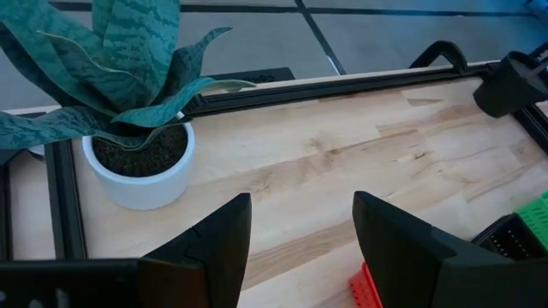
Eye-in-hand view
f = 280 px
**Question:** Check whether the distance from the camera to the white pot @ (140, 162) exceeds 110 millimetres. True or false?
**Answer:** true

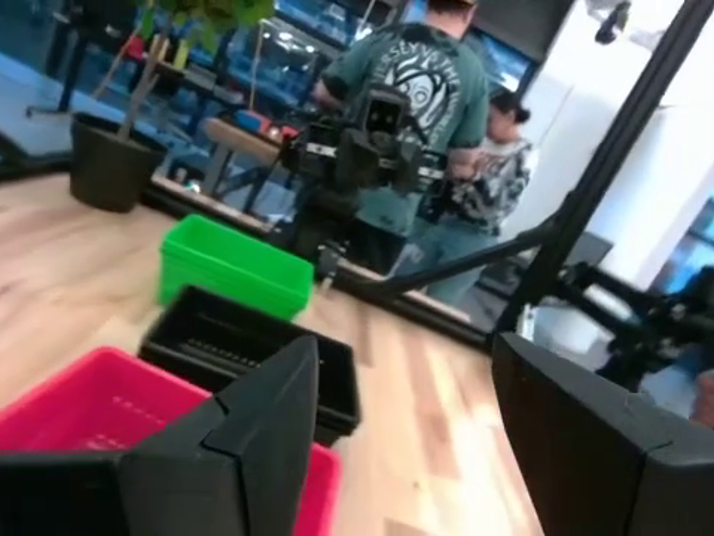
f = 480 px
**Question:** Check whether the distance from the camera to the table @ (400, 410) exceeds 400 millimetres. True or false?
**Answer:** true

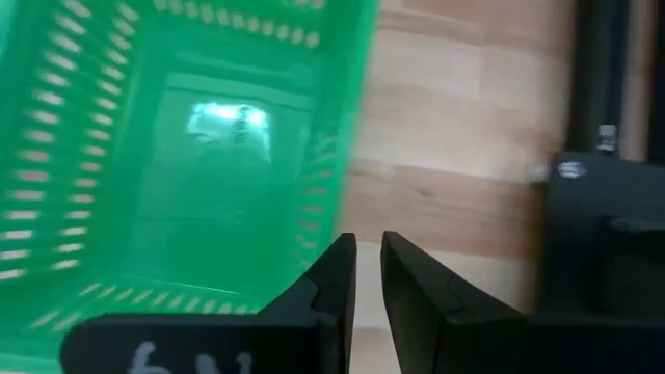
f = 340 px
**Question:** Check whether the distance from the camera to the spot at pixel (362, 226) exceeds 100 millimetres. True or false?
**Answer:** true

